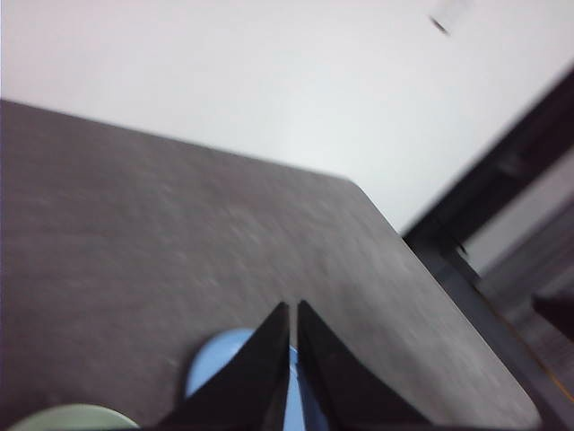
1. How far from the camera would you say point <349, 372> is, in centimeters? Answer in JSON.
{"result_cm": 8.1}
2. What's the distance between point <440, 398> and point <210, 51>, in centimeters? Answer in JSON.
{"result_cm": 73.8}
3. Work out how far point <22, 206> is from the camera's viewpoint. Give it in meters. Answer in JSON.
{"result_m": 0.508}
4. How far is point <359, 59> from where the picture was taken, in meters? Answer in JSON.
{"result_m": 0.910}
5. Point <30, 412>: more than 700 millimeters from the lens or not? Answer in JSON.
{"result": false}
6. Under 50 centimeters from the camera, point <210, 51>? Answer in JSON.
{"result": false}
